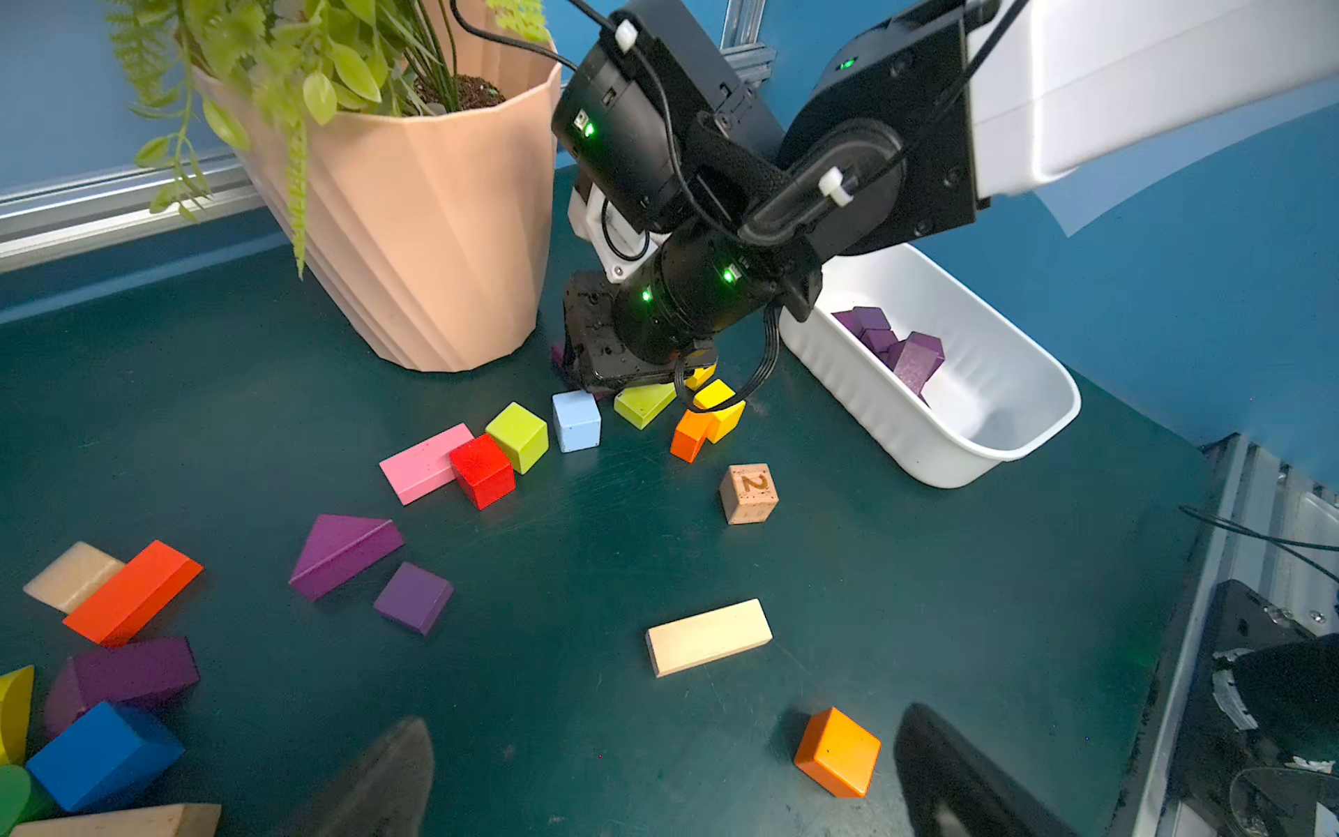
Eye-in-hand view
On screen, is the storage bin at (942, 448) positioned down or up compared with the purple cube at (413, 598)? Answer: up
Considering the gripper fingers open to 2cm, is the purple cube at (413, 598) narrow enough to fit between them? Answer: no
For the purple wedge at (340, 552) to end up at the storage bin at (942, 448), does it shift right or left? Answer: right
